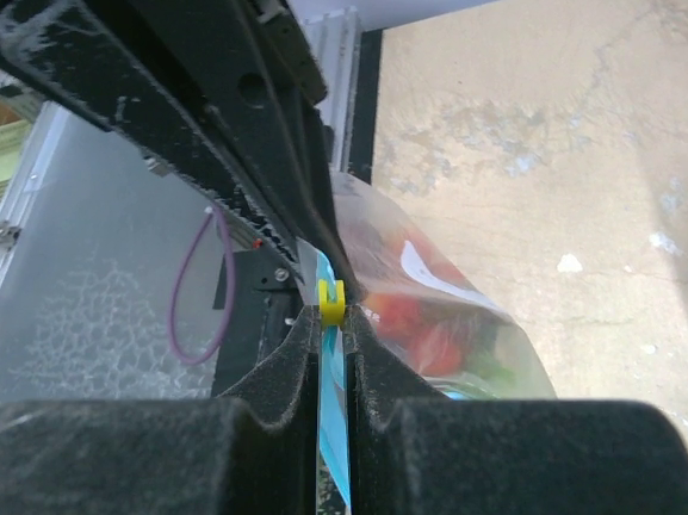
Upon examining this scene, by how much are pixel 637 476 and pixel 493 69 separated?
537 mm

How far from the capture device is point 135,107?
0.120 meters

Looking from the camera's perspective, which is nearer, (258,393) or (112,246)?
(258,393)

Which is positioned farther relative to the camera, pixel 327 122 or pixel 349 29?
pixel 349 29

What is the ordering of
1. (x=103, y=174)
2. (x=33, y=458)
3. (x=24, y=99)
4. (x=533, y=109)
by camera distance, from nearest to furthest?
(x=33, y=458) < (x=533, y=109) < (x=103, y=174) < (x=24, y=99)

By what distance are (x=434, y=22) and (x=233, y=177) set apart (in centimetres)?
52.3

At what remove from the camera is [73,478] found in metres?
0.031

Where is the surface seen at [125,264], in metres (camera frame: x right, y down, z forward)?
(-0.269, 0.008, 0.569)

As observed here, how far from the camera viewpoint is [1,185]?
119.0 cm

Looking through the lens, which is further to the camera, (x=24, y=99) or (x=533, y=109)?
(x=24, y=99)

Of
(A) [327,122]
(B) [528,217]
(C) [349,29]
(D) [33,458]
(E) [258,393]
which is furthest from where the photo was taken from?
(C) [349,29]

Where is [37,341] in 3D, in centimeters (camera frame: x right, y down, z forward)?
(-38.1, 10.4, 56.8)

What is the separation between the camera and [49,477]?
3.1 centimetres

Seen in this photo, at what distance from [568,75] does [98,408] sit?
1.734 ft

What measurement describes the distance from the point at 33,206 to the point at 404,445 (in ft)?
2.690

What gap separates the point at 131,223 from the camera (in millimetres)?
598

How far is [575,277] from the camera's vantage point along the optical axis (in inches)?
14.97

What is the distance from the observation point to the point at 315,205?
0.171 metres

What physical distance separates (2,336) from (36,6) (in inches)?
25.32

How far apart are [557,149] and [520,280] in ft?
0.442

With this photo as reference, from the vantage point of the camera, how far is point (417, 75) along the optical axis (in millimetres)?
540

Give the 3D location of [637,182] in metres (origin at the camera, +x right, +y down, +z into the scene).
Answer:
(0.247, -0.063, 0.395)

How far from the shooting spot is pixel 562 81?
0.464m
